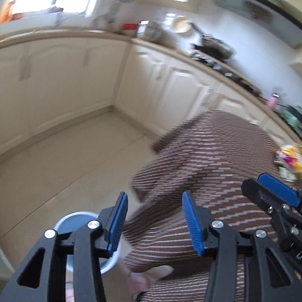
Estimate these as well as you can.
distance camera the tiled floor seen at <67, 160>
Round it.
About 92 centimeters from the camera.
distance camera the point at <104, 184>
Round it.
About 90 centimeters from the camera.
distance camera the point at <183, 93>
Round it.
About 103 centimeters from the camera.
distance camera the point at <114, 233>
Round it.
About 8 centimeters from the camera.
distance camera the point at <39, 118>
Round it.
About 82 centimeters from the camera.
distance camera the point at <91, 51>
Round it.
About 83 centimeters from the camera.
